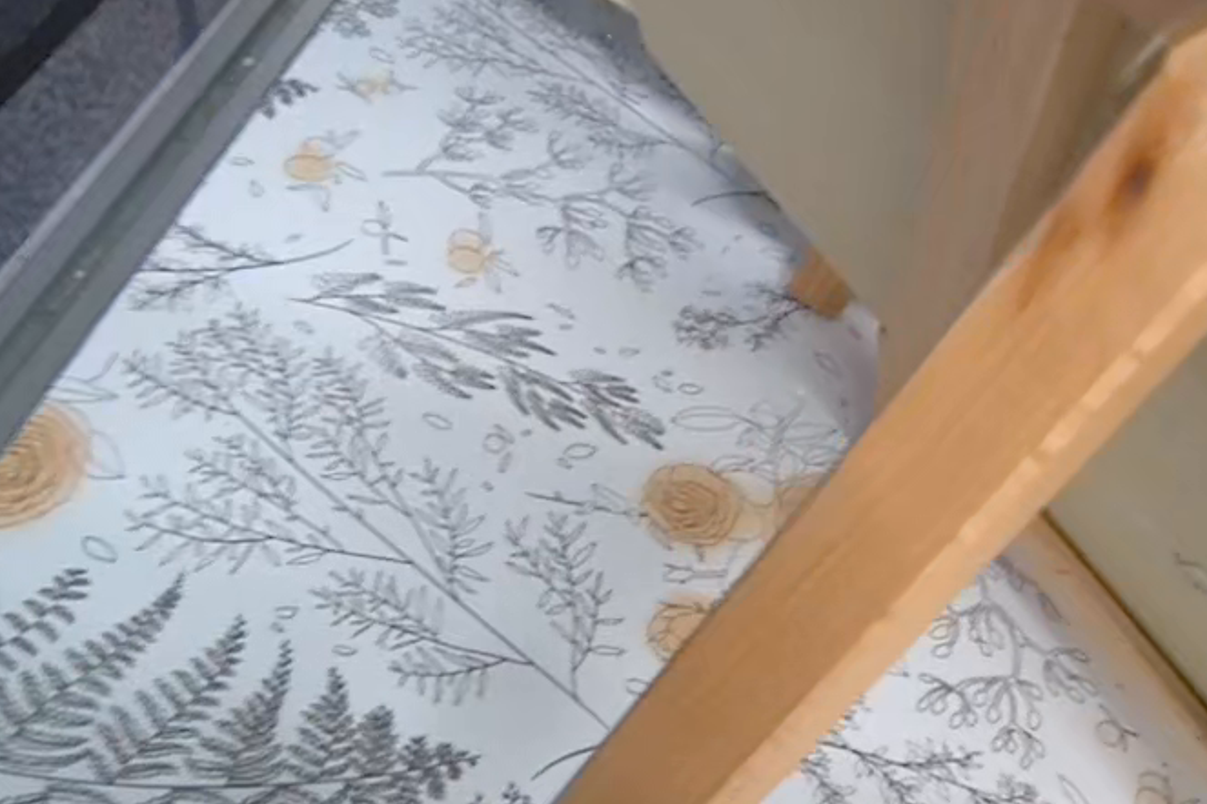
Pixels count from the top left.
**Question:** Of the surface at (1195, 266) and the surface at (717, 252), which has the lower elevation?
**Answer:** Of the surface at (1195, 266) and the surface at (717, 252), the surface at (717, 252) is lower.

